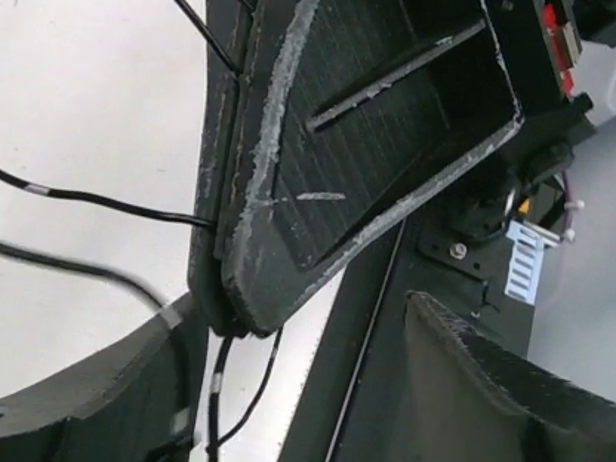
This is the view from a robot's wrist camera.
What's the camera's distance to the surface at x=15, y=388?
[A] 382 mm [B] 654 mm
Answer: A
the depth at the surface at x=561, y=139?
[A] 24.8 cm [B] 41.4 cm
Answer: B
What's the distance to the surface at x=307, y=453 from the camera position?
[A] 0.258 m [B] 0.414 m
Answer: B
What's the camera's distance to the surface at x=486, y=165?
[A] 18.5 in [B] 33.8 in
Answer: A
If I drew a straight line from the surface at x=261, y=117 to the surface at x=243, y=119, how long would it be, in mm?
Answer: 3 mm
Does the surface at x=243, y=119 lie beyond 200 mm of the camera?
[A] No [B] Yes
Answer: A
